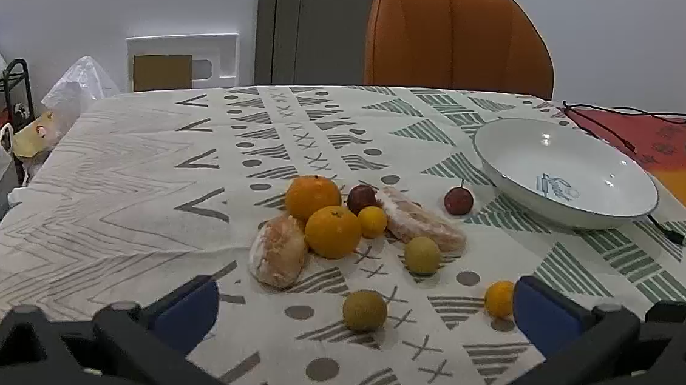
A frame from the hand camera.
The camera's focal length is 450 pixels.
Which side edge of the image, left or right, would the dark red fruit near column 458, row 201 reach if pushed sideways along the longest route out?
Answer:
Left.
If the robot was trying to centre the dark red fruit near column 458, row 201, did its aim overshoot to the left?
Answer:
Yes.
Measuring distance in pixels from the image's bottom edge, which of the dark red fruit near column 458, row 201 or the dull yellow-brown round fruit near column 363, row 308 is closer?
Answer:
The dull yellow-brown round fruit.
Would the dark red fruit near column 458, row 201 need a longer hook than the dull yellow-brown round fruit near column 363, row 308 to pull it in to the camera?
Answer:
Yes.
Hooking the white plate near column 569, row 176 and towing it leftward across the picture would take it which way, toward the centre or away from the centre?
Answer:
Toward the centre.
